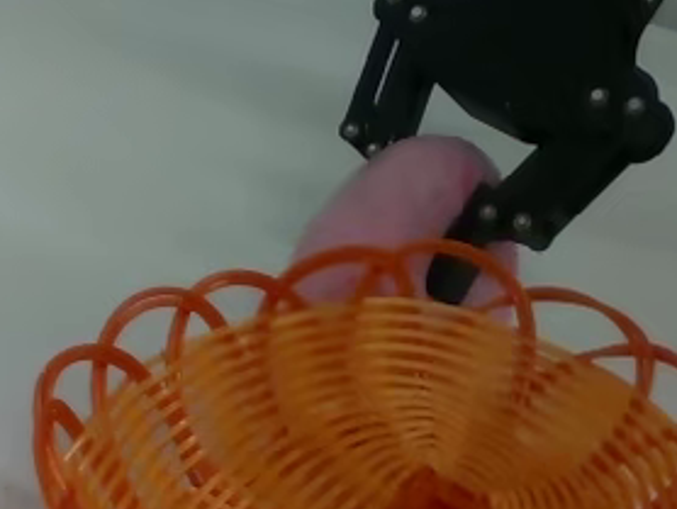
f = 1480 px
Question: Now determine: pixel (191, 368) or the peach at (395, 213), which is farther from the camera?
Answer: The peach at (395, 213)

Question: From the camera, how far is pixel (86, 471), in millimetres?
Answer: 263 mm

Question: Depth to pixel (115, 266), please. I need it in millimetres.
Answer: 406 mm

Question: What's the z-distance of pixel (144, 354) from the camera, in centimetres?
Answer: 36.5 cm

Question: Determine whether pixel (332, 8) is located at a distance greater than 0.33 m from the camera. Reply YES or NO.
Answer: YES

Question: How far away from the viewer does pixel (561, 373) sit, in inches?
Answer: 12.9 in

